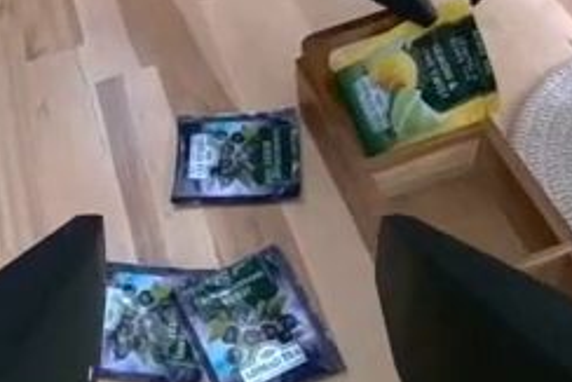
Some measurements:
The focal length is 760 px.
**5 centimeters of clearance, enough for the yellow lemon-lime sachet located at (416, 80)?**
no

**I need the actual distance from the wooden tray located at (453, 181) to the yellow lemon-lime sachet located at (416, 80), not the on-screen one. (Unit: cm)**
6.0

